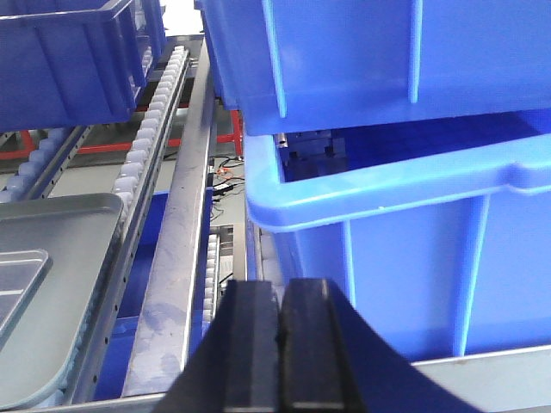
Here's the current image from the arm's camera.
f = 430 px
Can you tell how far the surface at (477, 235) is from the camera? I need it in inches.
roughly 8.6 in

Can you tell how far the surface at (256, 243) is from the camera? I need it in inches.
roughly 16.9 in

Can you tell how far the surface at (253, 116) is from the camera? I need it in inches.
roughly 9.9 in

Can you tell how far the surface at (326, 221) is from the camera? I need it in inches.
roughly 7.9 in

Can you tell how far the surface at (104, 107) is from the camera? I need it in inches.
roughly 26.6 in

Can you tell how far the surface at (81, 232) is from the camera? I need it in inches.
roughly 17.6 in

